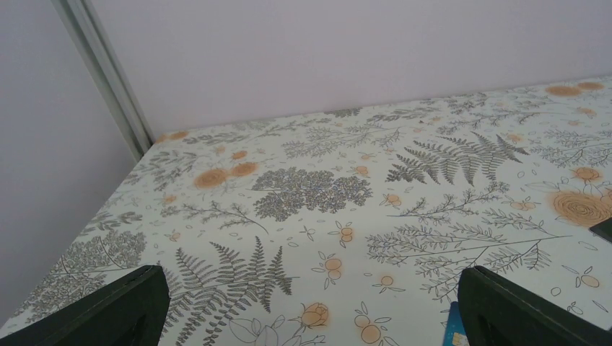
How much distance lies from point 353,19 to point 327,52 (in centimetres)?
5.4

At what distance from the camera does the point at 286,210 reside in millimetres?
307

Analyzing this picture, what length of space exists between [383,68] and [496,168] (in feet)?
0.720

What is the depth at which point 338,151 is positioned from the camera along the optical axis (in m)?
0.385

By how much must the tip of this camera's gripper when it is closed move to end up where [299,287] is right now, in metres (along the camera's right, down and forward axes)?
(-0.007, 0.052, 0.137)

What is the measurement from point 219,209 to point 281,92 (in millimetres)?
228

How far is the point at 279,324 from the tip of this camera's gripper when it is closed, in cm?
13.6

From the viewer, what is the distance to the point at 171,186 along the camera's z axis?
0.373 meters

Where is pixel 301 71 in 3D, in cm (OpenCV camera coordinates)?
(-0.9, -14.8, 45.8)

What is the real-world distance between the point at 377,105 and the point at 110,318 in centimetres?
46.1

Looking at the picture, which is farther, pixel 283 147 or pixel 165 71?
pixel 165 71

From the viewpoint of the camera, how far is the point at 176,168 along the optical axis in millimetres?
406

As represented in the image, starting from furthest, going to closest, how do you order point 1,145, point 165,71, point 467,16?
1. point 165,71
2. point 467,16
3. point 1,145

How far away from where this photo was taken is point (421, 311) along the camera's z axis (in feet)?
0.672

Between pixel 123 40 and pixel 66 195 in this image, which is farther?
pixel 123 40

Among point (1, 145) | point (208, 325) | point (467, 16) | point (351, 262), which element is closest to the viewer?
point (208, 325)

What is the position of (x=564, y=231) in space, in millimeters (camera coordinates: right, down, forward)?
(200, 46, 240)

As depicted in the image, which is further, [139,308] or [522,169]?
[522,169]

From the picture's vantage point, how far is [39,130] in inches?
13.15

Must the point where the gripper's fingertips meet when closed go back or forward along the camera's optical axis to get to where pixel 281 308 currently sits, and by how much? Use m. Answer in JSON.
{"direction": "forward", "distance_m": 0.125}

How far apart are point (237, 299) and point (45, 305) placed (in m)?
0.161

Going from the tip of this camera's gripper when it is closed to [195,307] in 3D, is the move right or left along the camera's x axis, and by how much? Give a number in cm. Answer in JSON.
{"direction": "left", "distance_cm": 8.4}

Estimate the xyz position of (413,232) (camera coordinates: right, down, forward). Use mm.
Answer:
(89, 51, 262)

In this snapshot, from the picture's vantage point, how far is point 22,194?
307 mm

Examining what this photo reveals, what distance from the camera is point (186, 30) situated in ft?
1.395

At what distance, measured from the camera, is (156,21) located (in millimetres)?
419

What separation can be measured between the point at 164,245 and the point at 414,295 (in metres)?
0.221
